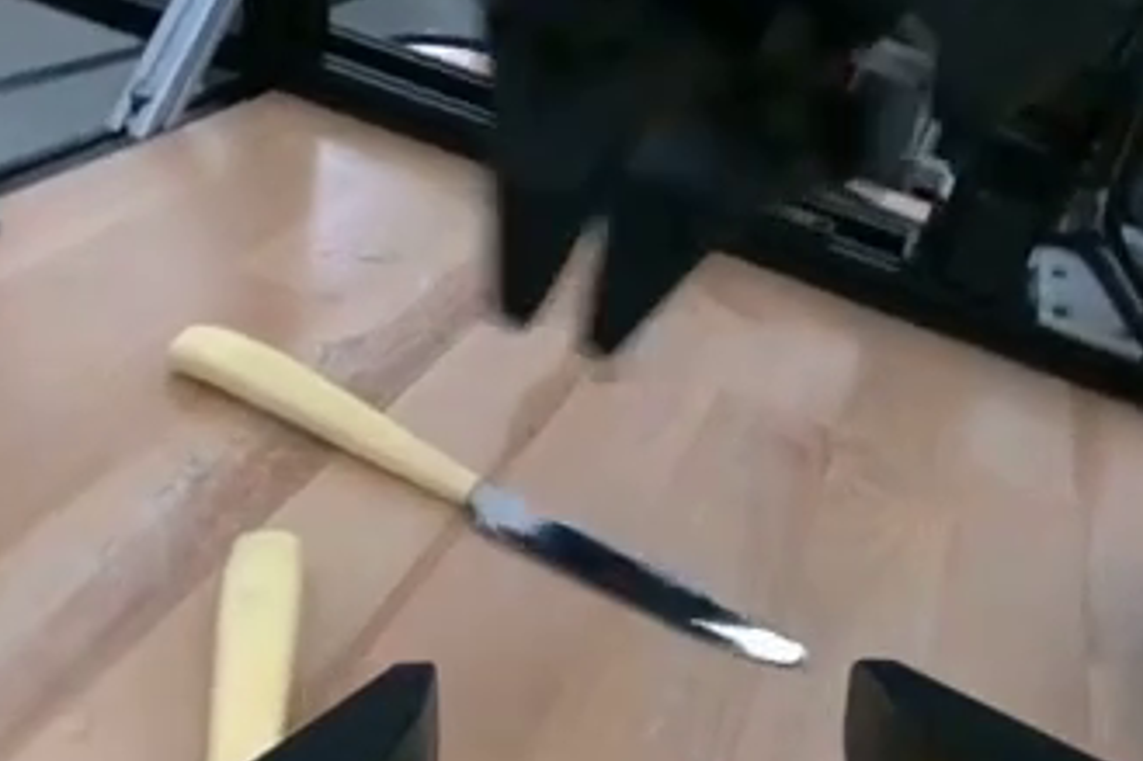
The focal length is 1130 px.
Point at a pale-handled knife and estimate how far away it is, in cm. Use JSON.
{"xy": [220, 356], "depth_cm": 34.9}
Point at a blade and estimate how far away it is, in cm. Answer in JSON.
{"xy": [588, 561], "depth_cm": 32.6}
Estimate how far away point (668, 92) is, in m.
0.254
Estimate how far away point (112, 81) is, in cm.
52.7
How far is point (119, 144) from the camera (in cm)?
48.4
